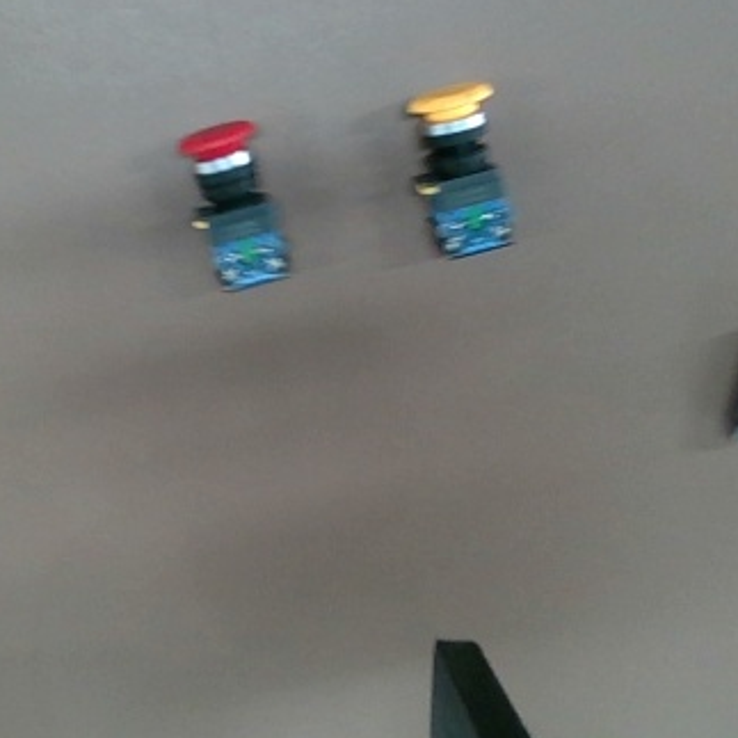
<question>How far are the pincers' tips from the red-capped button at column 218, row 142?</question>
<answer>29.7 centimeters</answer>
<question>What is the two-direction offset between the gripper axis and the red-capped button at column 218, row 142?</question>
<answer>0.3 centimeters to the right, 12.3 centimeters up</answer>
